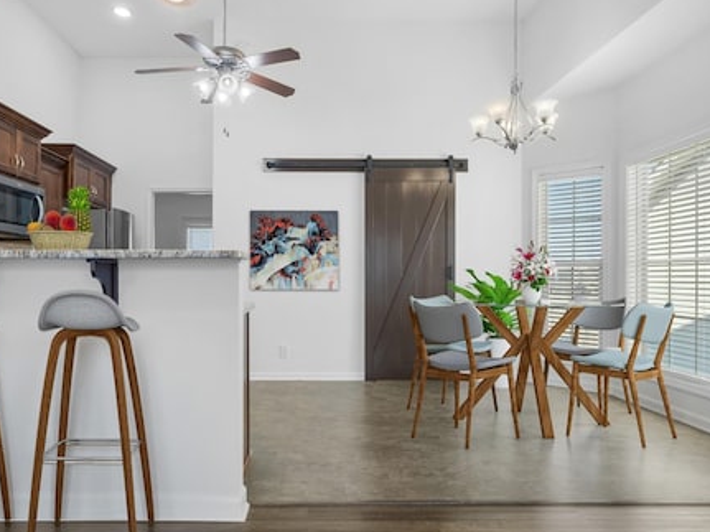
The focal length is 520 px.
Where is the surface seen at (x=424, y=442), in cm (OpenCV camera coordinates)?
(42, 108, 326)

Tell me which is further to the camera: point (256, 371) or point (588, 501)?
point (256, 371)

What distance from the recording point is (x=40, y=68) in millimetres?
4845

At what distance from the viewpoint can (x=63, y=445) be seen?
6.67 ft

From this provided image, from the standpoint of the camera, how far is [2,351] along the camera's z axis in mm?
2116

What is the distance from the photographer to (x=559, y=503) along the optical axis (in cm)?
243

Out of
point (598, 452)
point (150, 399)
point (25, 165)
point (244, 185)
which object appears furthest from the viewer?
point (244, 185)

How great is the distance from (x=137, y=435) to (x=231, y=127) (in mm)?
3659

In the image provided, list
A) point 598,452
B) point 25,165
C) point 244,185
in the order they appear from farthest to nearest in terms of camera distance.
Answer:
point 244,185, point 25,165, point 598,452

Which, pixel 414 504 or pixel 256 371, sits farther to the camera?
pixel 256 371

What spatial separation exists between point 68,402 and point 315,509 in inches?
44.9

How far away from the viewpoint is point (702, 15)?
351 cm

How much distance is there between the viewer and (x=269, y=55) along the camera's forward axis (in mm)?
3201

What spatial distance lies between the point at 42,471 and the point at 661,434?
141 inches

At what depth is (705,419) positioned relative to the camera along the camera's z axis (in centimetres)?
368

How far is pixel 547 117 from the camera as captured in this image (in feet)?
13.0

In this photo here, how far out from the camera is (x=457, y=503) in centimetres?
240

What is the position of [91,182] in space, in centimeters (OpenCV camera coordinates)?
(-266, -85, 510)

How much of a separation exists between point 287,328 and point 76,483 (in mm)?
3091

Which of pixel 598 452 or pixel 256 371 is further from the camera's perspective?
pixel 256 371

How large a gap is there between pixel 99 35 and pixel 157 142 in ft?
3.91

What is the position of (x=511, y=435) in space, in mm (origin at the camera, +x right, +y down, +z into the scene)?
(992, 1086, 3435)

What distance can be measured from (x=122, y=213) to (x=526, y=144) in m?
4.08
